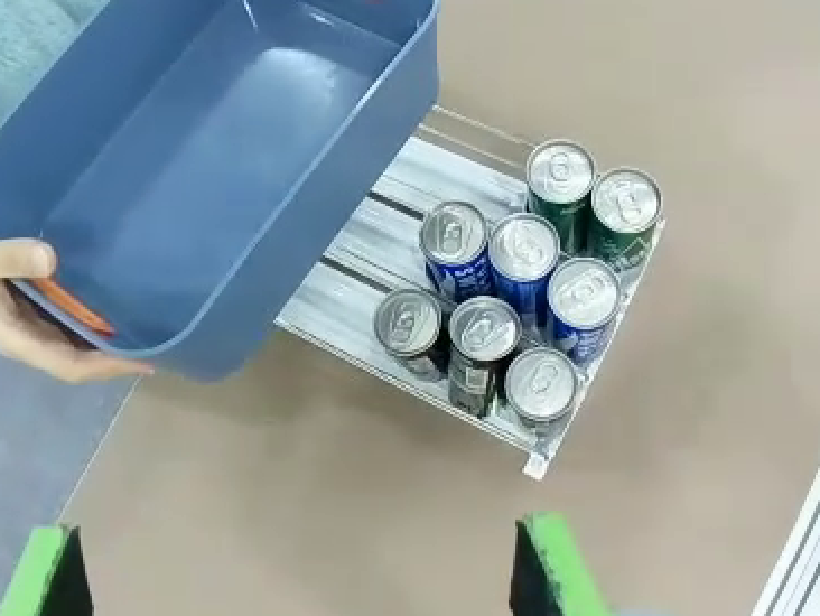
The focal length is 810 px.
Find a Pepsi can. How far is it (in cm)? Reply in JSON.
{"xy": [455, 227], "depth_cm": 58.2}
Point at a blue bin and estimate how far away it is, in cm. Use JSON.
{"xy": [211, 131], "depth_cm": 57.3}
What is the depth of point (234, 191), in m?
0.55
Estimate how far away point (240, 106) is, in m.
0.57
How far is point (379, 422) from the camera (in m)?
0.70
